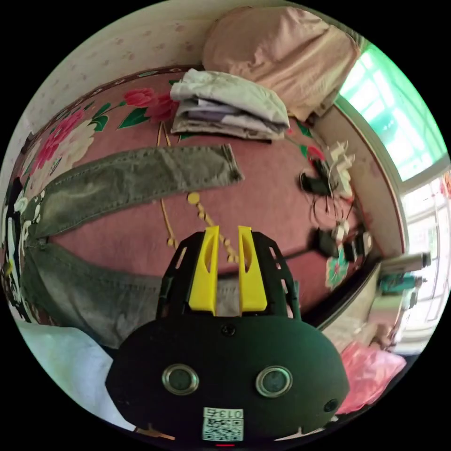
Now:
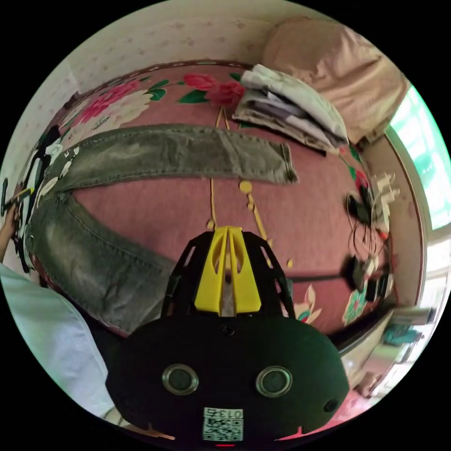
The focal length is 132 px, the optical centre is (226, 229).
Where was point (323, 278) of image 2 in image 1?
[291, 257]
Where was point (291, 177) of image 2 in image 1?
[236, 176]
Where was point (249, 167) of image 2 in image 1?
[193, 178]
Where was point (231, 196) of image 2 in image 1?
[182, 211]
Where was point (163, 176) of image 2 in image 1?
[119, 209]
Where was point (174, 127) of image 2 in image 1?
[119, 156]
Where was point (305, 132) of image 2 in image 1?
[244, 127]
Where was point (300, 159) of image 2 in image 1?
[244, 154]
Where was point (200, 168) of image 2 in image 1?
[149, 193]
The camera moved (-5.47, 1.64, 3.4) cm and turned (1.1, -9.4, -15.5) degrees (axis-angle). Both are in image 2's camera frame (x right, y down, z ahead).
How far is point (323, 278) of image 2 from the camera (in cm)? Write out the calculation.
In image 1: (291, 257)
Lens distortion: too large to triangulate
Depth by eye ≈ 29.9 cm
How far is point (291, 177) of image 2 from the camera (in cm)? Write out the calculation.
In image 1: (236, 176)
Lens distortion: too large to triangulate
Depth by eye ≈ 32.9 cm
